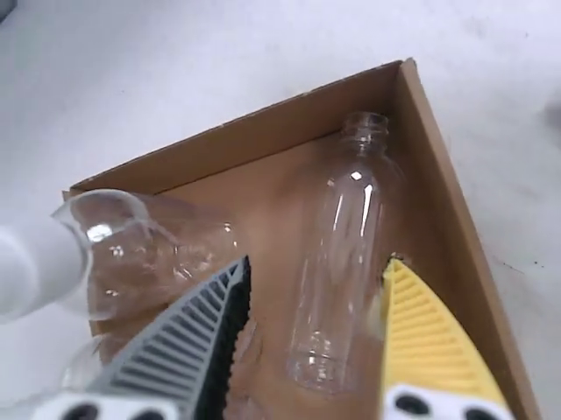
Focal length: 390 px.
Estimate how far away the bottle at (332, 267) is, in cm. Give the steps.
True size ≈ 13.2 cm
Endpoints: (307, 387), (366, 113)
Size in pixels = √((366 - 307)² + (387 - 113)²) = 280 px
Depth = focal length · true size / size in pixels = 390 · 13.2 / 280 = 18.4 cm
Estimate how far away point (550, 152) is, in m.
0.169
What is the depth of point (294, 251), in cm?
19.6
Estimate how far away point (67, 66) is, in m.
0.247
